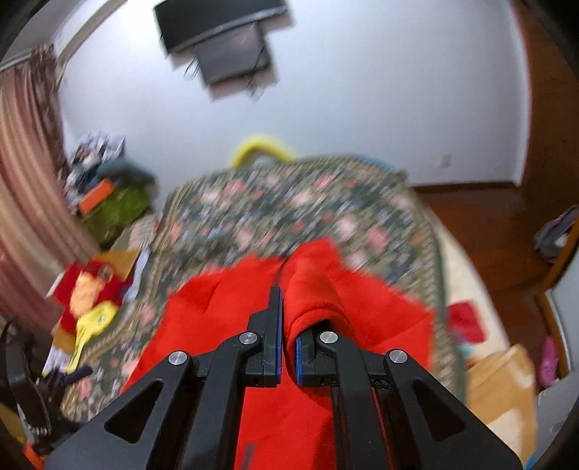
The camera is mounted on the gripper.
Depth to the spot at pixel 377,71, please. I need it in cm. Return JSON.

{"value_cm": 90.3}

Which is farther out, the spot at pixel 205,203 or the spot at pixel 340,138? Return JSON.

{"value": "spot at pixel 340,138"}

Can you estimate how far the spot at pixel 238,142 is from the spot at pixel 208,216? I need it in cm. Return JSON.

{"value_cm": 91.6}

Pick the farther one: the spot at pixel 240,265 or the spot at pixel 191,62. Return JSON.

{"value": "spot at pixel 191,62"}

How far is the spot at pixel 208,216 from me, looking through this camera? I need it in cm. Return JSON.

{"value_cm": 58.4}

